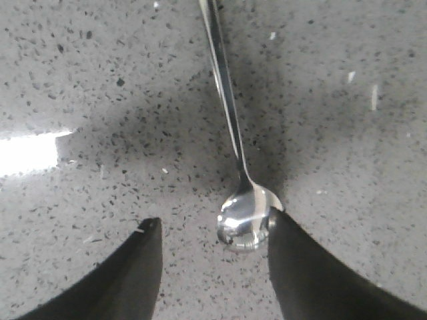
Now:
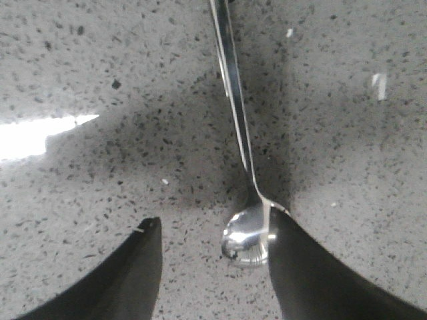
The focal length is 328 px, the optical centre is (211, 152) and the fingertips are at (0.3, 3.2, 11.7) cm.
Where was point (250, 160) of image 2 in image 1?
[241, 151]
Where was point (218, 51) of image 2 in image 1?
[210, 51]
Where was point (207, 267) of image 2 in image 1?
[205, 252]
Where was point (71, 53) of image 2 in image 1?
[81, 55]
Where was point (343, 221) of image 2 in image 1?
[328, 208]
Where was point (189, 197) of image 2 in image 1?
[186, 185]
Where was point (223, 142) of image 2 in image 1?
[217, 134]
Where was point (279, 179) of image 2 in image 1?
[269, 168]
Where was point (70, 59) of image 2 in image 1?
[79, 59]
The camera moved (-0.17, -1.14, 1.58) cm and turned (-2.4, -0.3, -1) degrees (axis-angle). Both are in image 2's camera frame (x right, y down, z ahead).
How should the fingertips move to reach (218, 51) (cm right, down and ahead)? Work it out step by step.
Match in image 1: (210, 51)
Lens distortion: small
With the camera's turn undone = (210, 51) rotated by (2.4, 0.3, 1) degrees = (214, 36)
Shift in y = 36 − 51 = -15 px
Pixels from centre = 36 − 152 = -116 px
Depth = (focal length × move down − pixels from centre × move ahead) / shift = (328 × (-1.14) − (-116) × 1.58) / (-15) = (-373.92 − (-183.28)) / (-15) = -190.64 / (-15) = 12.7 cm
Right of the camera = (x − centre x) × depth / focal length = (218 − 211) × 12.7 / 328 = 0.3 cm
Down from the camera = (y − centre y) × depth / focal length = (51 − 152) × 12.7 / 328 = -3.9 cm
From the fingertips = (right, down, depth) − fingertips = (0.3, -3.9, 12.7) − (0.3, 3.2, 11.7) = (0.0, -7.1, 1.0) cm
Is that point where the fingertips would close? no
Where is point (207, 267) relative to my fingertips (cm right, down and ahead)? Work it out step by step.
Match in image 1: (205, 252)
Lens distortion: small
With the camera's turn undone = (205, 252) rotated by (2.4, 0.3, 1) degrees = (205, 237)
Shift in y = 237 − 267 = -30 px
Pixels from centre = 237 − 152 = 85 px
Depth = (focal length × move down − pixels from centre × move ahead) / shift = (328 × (-1.14) − 85 × 1.58) / (-30) = (-373.92 − 134.3) / (-30) = -508.22 / (-30) = 16.9 cm
Right of the camera = (x − centre x) × depth / focal length = (207 − 211) × 16.9 / 328 = -0.2 cm
Down from the camera = (y − centre y) × depth / focal length = (267 − 152) × 16.9 / 328 = 5.9 cm
From the fingertips = (right, down, depth) − fingertips = (-0.2, 5.9, 16.9) − (0.3, 3.2, 11.7) = (-0.5, 2.7, 5.2) cm
Is that point where the fingertips would close? no
